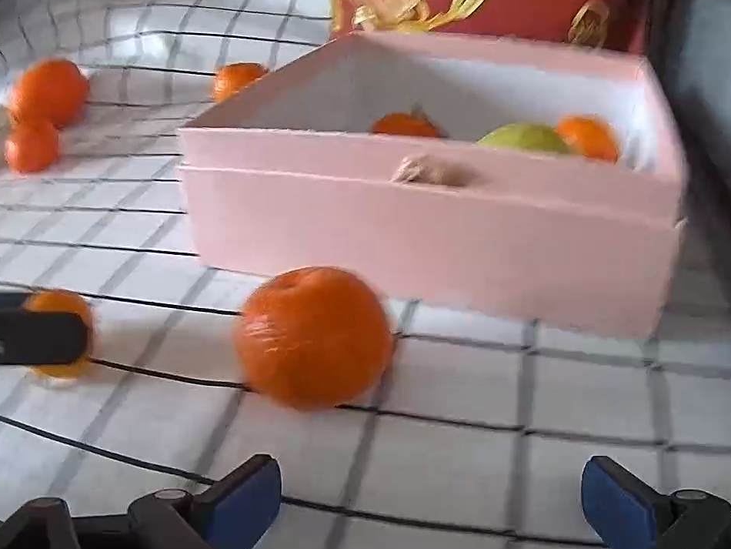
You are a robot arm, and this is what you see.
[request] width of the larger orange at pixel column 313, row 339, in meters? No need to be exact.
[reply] It's about 0.05 meters across.
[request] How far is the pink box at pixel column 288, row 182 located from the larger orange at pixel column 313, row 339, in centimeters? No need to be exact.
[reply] My estimate is 8 centimeters.
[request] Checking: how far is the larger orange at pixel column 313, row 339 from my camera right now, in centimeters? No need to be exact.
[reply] Roughly 16 centimeters.
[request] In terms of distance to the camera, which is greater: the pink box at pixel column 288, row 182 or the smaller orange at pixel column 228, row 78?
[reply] The smaller orange is further away.
